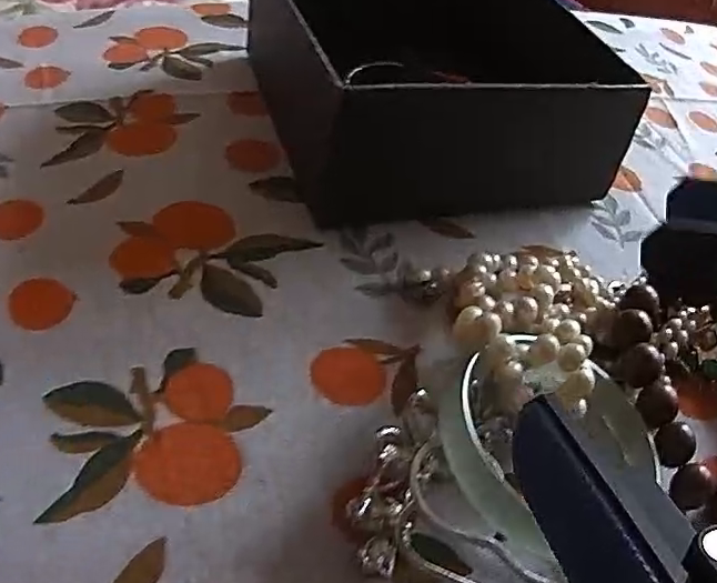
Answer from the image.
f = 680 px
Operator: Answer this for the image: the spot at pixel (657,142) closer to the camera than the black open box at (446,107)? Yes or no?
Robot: No.
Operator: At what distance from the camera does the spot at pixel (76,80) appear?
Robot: Maybe 27.6 cm.
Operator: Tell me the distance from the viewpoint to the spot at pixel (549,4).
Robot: The spot at pixel (549,4) sits about 28.0 cm away.
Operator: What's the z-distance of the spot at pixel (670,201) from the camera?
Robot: It's roughly 18.5 cm from the lens.
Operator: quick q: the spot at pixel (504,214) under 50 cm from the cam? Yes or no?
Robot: Yes.
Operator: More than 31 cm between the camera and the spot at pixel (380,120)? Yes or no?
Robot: No.
